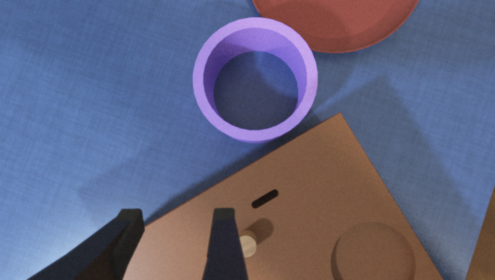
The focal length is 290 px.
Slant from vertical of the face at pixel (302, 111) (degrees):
90 deg
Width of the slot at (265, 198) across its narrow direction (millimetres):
5 millimeters
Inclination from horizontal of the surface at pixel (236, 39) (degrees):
90 deg
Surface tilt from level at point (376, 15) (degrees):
0 deg
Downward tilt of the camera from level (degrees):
86 deg
